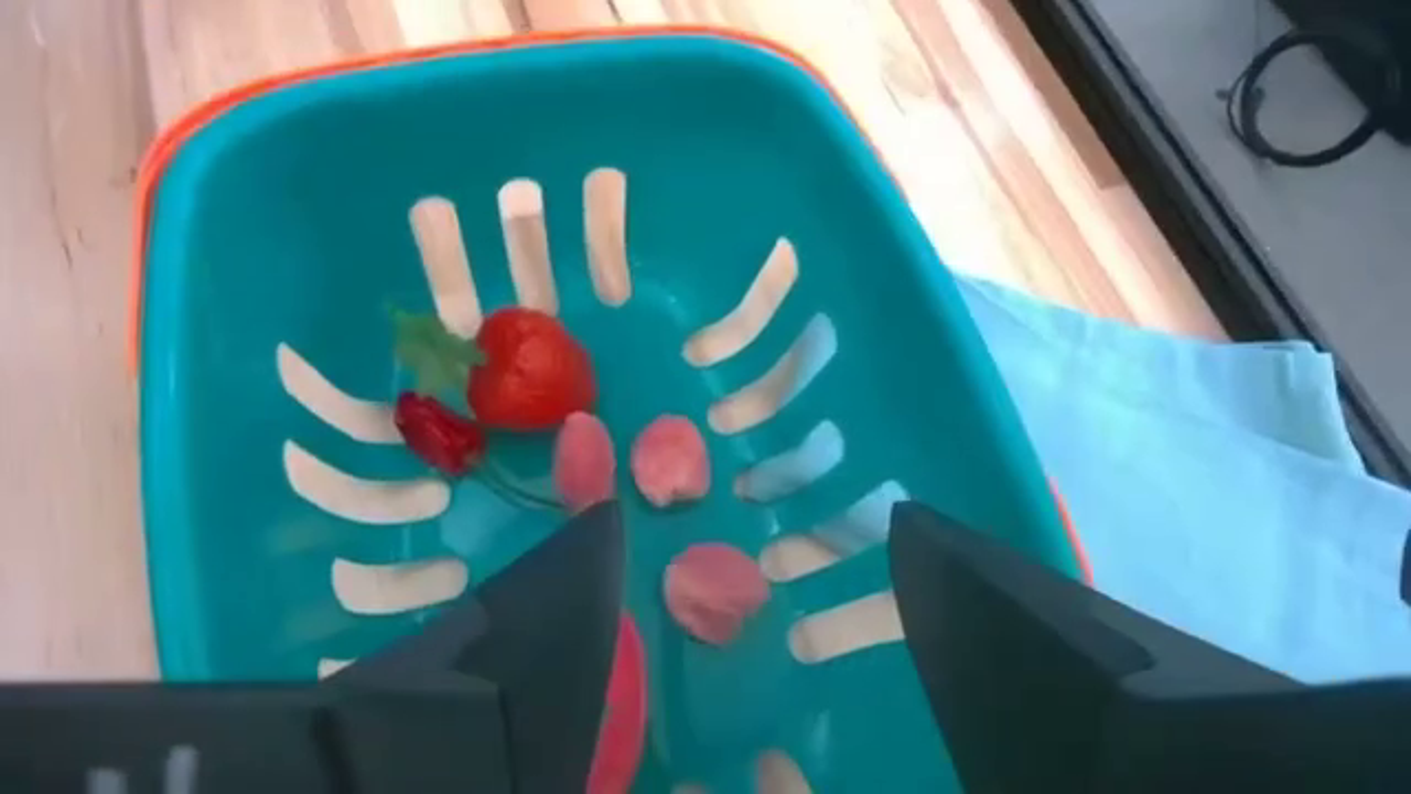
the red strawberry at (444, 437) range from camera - 0.217 metres
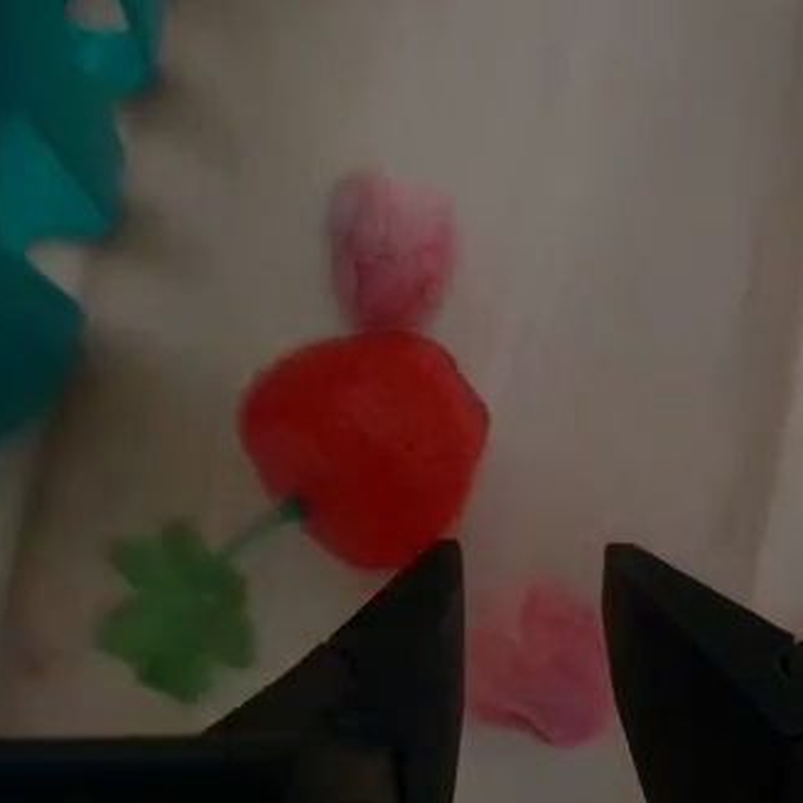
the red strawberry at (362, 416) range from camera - 0.120 metres
